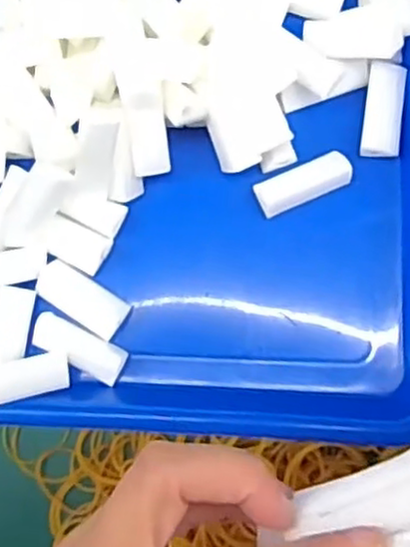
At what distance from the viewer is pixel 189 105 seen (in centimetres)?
32.4

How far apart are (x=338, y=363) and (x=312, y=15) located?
17.8 centimetres

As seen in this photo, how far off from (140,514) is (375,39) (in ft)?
0.81

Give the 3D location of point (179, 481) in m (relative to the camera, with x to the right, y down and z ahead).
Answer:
(-0.008, 0.059, 0.202)

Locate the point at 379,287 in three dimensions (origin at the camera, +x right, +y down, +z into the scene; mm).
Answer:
(85, 7, 346)

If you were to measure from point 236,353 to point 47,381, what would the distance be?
0.09 meters

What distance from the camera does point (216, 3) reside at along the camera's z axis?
0.34 m

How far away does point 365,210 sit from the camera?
0.35m

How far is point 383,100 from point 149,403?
189mm

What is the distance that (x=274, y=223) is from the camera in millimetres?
352

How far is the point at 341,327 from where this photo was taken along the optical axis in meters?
0.34

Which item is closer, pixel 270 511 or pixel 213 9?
pixel 270 511

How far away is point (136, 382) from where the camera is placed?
0.34 metres

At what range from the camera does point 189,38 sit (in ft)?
1.07

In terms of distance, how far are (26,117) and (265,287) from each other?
15.0 cm

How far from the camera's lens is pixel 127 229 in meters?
0.35

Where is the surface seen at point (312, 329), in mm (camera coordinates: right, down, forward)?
(52, 27, 341)

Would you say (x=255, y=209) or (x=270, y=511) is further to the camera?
(x=255, y=209)

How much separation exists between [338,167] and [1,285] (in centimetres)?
17.4

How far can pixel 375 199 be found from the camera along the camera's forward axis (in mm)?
349
